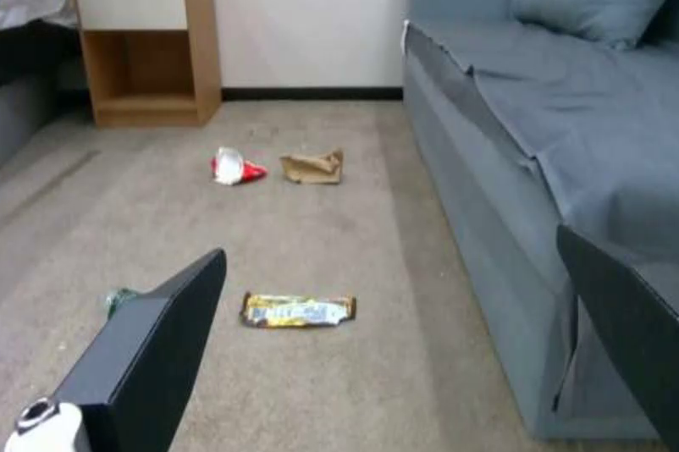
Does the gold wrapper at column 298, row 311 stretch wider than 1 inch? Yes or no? Yes
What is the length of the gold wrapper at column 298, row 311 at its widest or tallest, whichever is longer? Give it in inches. About 8.1 inches
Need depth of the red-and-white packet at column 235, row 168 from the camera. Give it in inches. About 47.0 inches
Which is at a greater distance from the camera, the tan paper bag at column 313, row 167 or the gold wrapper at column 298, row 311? The tan paper bag
